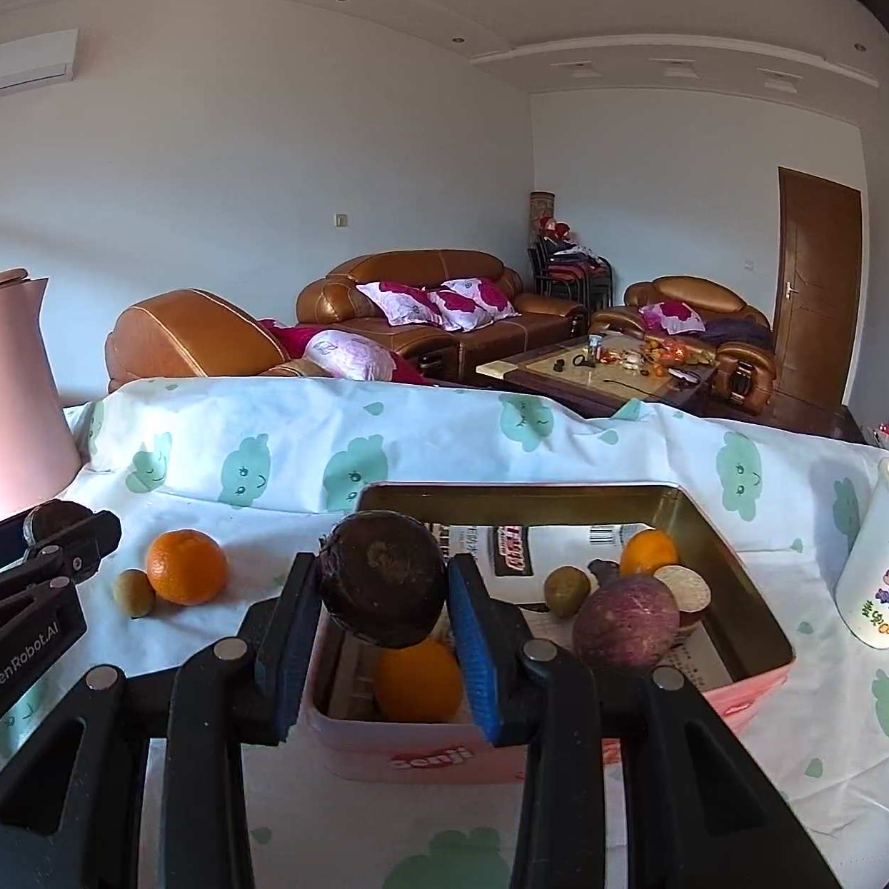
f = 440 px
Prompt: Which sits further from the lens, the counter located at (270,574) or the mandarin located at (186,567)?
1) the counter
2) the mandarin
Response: 1)

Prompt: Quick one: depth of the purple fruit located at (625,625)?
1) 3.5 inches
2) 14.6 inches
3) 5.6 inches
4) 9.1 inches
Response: 3)

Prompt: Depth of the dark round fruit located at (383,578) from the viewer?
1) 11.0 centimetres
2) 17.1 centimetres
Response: 1)

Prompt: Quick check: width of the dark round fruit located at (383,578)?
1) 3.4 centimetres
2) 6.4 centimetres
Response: 1)

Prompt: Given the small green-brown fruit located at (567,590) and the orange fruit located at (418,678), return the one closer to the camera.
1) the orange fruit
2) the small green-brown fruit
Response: 1)

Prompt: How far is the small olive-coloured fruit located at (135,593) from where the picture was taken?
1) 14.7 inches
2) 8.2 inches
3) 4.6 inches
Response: 2)

